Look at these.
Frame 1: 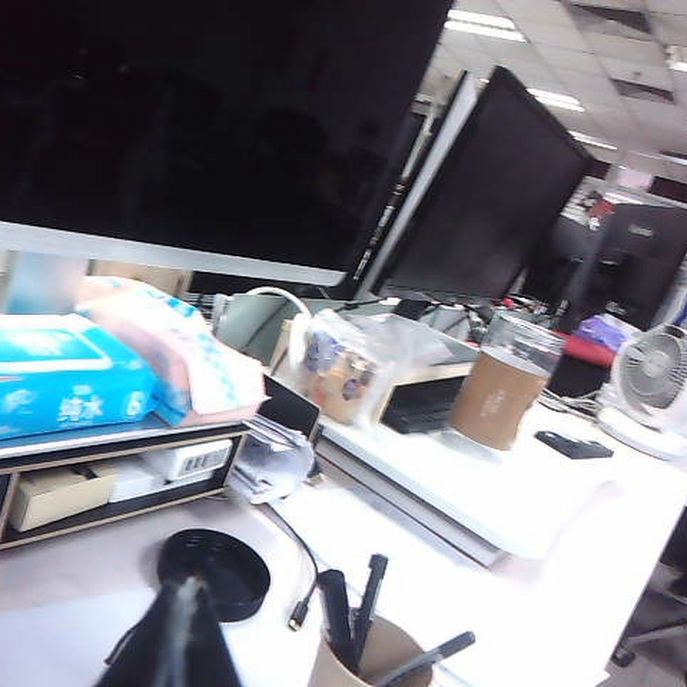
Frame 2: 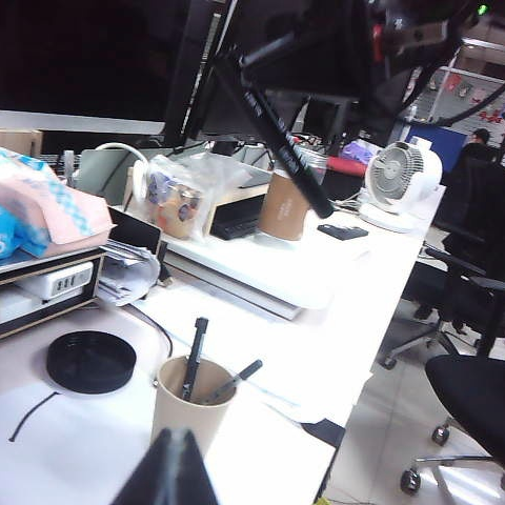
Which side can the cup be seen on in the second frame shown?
left
